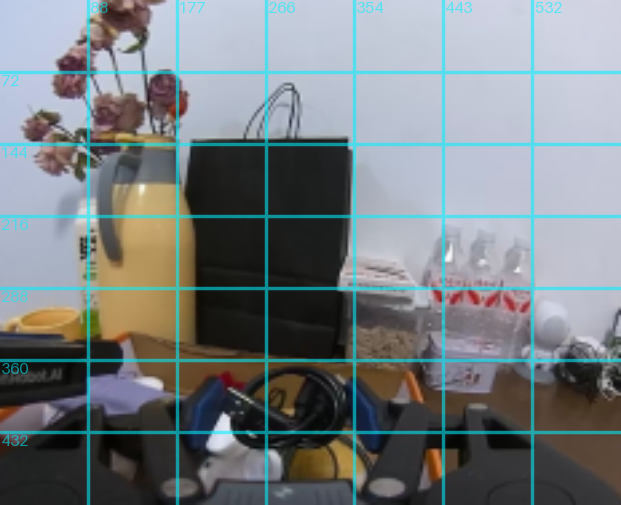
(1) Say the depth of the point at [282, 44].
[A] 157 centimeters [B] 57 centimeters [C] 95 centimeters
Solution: B
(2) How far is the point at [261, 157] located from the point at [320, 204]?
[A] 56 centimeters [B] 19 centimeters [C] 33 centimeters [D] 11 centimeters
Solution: D
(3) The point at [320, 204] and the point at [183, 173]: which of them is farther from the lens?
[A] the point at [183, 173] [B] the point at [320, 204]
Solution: A
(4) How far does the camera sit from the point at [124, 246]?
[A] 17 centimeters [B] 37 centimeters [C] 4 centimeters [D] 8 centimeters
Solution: B
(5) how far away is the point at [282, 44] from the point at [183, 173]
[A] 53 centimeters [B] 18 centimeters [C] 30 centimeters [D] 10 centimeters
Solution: C
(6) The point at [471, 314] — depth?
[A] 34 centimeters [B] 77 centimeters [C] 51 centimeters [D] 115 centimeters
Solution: C
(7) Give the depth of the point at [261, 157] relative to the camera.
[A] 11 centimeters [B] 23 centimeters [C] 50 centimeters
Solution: C
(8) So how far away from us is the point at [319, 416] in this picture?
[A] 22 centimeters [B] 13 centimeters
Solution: B
